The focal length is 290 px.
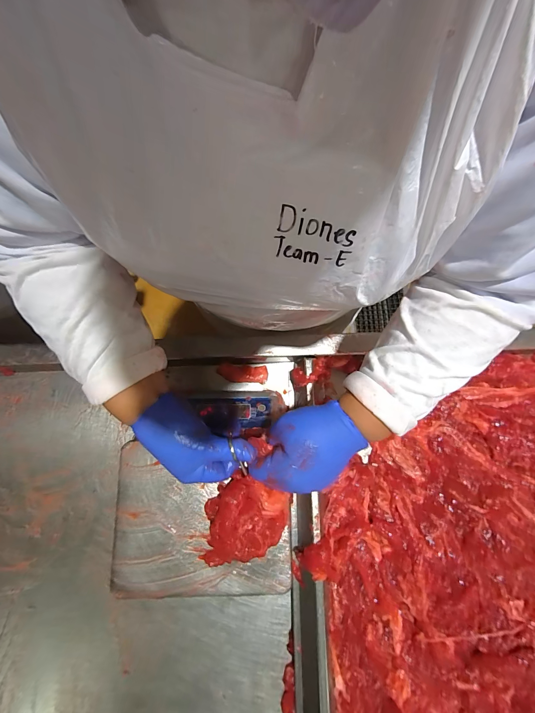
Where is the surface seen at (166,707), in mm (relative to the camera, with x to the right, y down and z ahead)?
(-157, 548, 447)

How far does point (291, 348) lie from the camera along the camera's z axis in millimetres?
503

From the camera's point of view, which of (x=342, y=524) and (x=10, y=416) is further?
(x=10, y=416)

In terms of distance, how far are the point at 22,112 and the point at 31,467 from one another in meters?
0.522

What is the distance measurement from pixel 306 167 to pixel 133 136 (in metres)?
0.100

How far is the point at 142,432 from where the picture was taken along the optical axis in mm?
302

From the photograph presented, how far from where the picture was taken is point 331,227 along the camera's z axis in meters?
0.183

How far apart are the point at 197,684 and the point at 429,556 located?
16.23 inches

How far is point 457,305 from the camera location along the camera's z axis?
25.3 cm

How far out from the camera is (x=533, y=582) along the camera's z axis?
1.318ft

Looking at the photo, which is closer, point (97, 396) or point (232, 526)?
point (97, 396)

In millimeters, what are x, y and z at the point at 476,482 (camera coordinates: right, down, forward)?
(326, 197, 446)

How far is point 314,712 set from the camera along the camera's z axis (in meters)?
0.388

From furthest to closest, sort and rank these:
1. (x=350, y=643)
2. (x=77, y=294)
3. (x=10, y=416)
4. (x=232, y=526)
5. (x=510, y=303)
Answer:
1. (x=10, y=416)
2. (x=350, y=643)
3. (x=232, y=526)
4. (x=77, y=294)
5. (x=510, y=303)

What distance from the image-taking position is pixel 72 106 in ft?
0.519

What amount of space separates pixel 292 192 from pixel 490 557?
0.540m

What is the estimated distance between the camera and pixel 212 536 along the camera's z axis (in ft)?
1.147

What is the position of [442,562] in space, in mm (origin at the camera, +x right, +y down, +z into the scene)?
(257, 303, 421)

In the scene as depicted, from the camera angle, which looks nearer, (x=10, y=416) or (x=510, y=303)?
(x=510, y=303)

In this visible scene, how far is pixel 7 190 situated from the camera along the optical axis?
21.8 cm

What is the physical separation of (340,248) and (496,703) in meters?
0.633

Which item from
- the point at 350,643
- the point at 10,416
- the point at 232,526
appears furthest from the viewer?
the point at 10,416

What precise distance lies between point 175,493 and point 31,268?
0.297 m
